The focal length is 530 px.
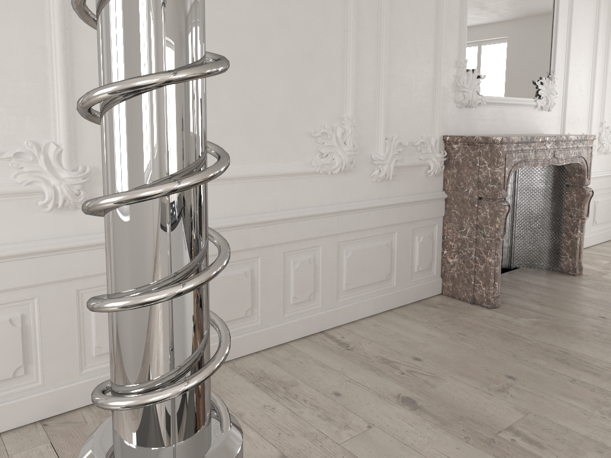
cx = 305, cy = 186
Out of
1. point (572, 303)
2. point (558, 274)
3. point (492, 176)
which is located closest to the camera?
point (492, 176)

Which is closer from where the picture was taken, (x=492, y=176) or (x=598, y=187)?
(x=492, y=176)

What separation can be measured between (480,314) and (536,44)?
2533mm

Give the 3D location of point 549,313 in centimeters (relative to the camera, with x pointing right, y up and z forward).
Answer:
(173, -90, 373)

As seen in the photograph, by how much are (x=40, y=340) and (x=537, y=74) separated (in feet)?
14.5

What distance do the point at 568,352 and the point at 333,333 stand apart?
1.39 metres

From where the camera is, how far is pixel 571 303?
393 cm

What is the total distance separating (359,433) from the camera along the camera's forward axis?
2.27 meters

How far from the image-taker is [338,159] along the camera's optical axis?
327 centimetres

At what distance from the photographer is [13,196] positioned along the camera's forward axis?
2.20m

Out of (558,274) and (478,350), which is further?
(558,274)

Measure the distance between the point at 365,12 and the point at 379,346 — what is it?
2074mm

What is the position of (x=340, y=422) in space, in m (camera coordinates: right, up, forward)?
(0.16, -1.05, 2.35)

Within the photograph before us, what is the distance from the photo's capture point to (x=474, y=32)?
411 centimetres

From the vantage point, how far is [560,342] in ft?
10.6

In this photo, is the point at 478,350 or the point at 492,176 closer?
the point at 478,350

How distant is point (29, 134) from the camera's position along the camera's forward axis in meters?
2.22

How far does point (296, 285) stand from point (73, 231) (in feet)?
4.43

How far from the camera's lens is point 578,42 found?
519cm

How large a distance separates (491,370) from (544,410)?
42 centimetres

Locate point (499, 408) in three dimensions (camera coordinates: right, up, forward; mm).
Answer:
(908, -1042, 2474)

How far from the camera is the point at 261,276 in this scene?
3.03m

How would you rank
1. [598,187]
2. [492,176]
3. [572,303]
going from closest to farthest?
[492,176]
[572,303]
[598,187]
